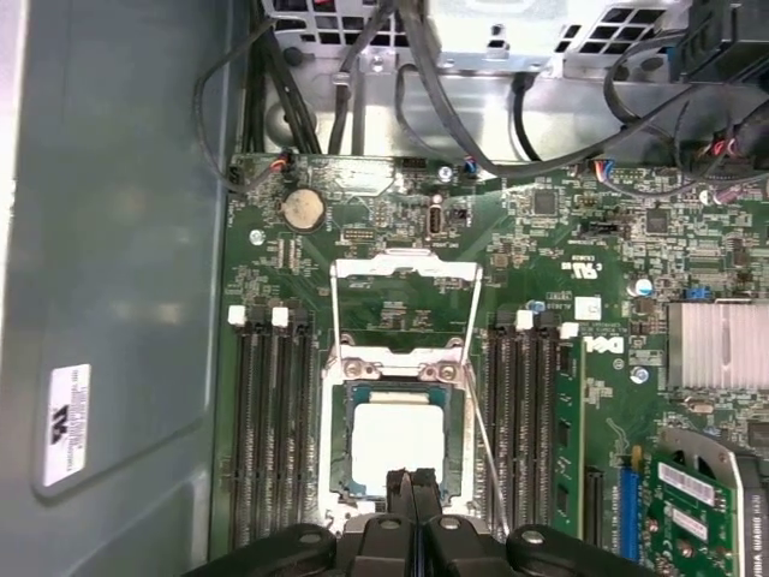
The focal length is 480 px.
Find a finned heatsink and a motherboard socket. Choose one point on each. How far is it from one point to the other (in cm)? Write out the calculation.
Finned heatsink: at (715, 341), depth: about 22.8 cm
Motherboard socket: at (337, 415), depth: about 23.5 cm
Difference across the image: about 18.7 cm
Depth difference = 23.5 - 22.8 = 0.7 cm
Total distance = sqrt(difference across the image^2 + depth difference^2) = sqrt(18.7^2 + 0.7^2) = 18.7 cm
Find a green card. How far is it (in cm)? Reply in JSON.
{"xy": [703, 504], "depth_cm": 18.0}
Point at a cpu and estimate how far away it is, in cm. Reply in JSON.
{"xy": [389, 442], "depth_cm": 22.7}
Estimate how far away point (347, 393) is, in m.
0.233
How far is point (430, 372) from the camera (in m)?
0.233
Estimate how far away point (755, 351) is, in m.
0.230
